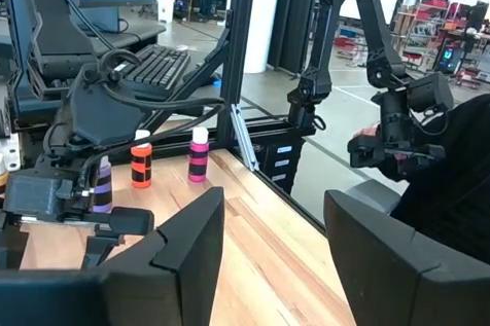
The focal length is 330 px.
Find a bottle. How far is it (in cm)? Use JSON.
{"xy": [199, 147], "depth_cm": 59.6}
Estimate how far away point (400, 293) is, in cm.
6.4
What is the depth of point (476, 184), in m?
0.568
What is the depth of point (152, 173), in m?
0.627
